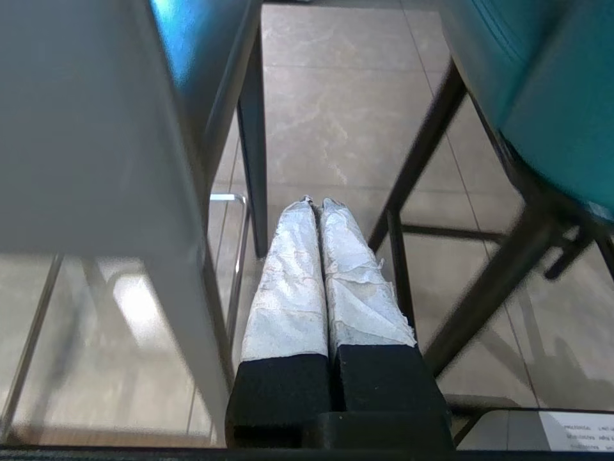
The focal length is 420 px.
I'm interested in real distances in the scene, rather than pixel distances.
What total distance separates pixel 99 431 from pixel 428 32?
173.5 centimetres

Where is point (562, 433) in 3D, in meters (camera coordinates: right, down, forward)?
(0.294, 0.235, 0.495)

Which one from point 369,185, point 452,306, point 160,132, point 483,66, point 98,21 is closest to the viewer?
point 98,21

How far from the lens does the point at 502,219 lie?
1058 millimetres

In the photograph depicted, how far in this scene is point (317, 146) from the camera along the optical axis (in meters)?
1.202

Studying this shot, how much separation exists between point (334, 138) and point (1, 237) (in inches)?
42.14

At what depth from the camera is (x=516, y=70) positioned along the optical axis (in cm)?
31.5

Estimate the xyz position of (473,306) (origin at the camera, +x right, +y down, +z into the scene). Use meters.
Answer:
(0.172, 0.079, 0.443)

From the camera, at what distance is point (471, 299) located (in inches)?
17.41

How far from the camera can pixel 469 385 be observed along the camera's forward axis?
30.66 inches

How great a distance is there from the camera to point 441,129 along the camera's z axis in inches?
24.33

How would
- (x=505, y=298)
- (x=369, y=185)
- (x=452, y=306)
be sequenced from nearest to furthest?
(x=505, y=298) → (x=452, y=306) → (x=369, y=185)

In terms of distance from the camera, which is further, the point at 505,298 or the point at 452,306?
the point at 452,306

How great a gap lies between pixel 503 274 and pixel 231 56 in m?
0.320

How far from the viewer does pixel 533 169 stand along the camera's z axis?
0.316 metres

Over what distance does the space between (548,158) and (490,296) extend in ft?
0.579

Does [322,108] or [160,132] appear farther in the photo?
[322,108]

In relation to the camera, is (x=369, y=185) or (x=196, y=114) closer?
(x=196, y=114)

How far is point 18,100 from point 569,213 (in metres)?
0.342

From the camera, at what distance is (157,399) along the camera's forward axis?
0.718m

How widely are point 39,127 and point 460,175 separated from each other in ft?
3.668

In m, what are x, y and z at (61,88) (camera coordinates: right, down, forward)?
(-0.099, -0.057, 0.160)

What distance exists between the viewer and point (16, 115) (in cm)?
16.8
